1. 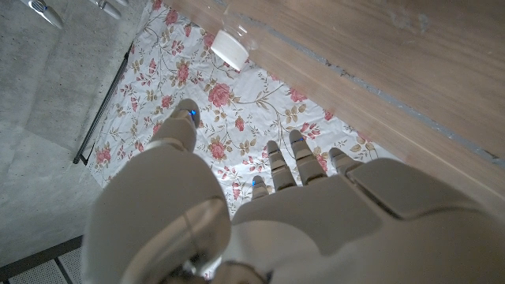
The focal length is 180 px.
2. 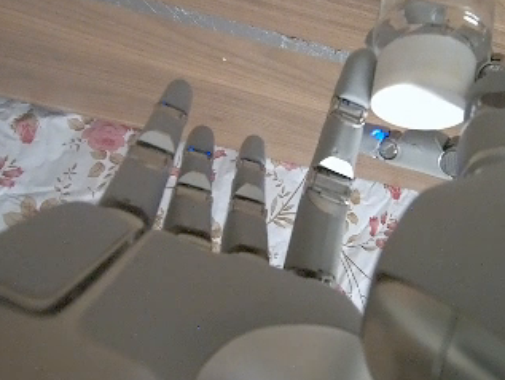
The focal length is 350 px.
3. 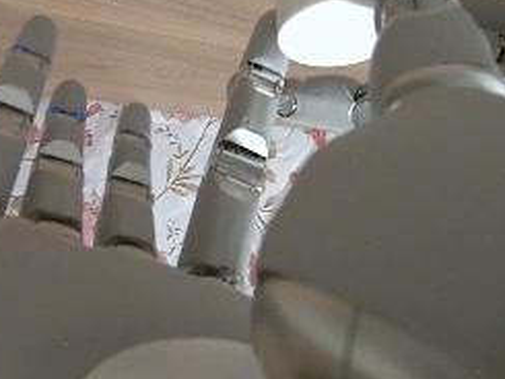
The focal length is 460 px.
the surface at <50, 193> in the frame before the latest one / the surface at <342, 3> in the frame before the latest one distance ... 466 mm
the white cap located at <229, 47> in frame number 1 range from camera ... 170 mm
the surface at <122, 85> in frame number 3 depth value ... 497 mm
